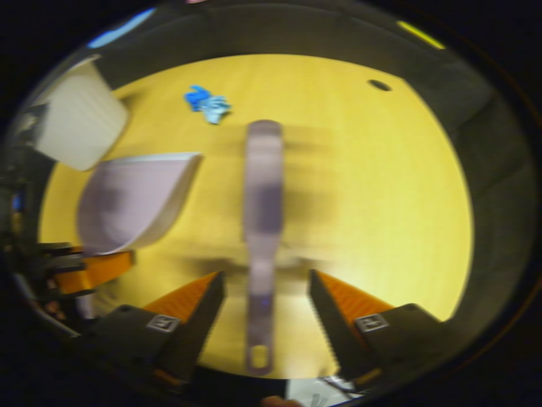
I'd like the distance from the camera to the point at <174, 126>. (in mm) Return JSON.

{"value_mm": 246}

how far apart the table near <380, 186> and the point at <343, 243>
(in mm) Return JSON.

{"value_mm": 97}

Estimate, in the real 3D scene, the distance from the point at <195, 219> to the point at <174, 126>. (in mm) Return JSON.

{"value_mm": 192}

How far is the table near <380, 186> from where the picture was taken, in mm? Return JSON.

{"value_mm": 196}

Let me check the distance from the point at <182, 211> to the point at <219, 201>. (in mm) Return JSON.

{"value_mm": 49}

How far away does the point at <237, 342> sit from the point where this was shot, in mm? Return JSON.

{"value_mm": 142}

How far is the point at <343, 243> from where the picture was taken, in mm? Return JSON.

{"value_mm": 176}

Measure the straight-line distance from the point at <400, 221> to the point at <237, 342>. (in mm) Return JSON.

{"value_mm": 250}

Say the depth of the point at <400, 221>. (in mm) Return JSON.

{"value_mm": 180}

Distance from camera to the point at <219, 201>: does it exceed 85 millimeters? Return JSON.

{"value": true}

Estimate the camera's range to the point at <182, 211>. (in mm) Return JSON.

{"value_mm": 195}

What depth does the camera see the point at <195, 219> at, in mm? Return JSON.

{"value_mm": 191}

